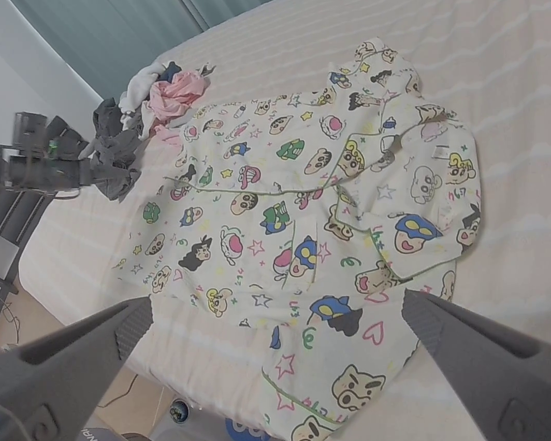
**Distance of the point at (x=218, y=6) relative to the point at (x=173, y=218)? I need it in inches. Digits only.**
61.2

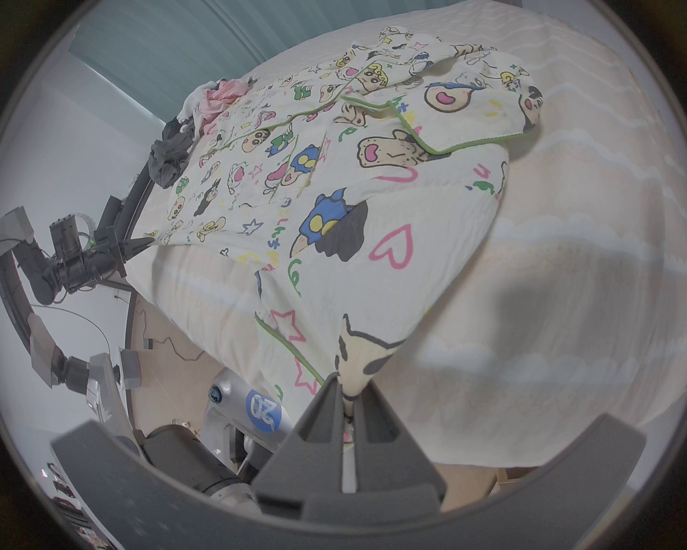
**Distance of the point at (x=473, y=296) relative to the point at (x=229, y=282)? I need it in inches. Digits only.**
7.6

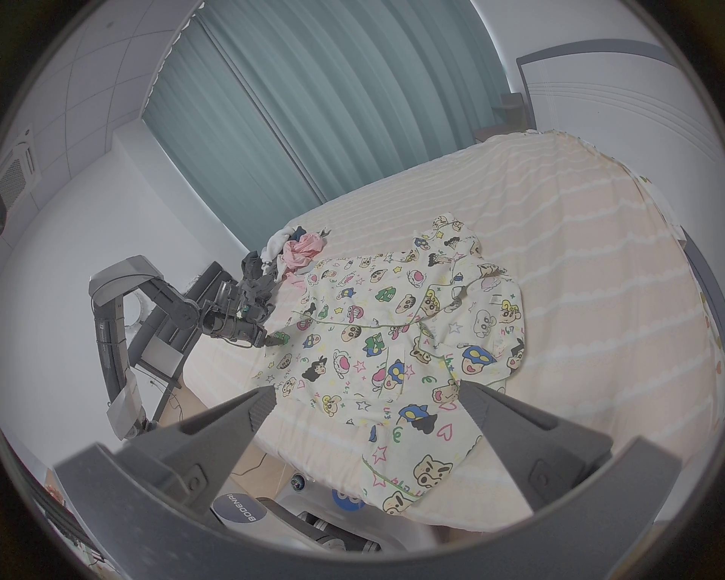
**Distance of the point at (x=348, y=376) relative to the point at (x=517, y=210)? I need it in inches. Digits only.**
21.0

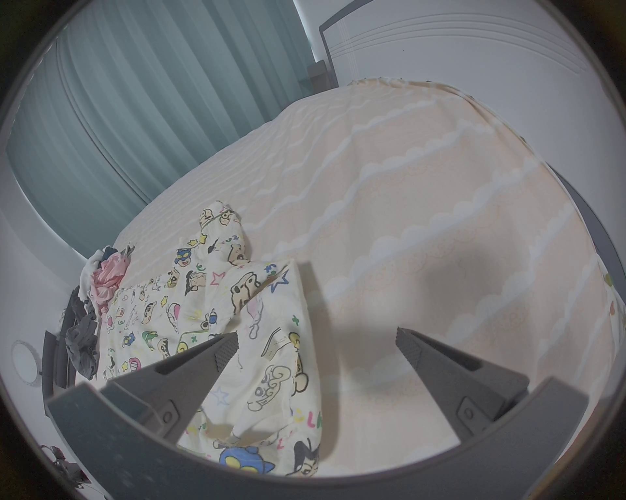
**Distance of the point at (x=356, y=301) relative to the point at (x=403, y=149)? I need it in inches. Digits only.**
6.4

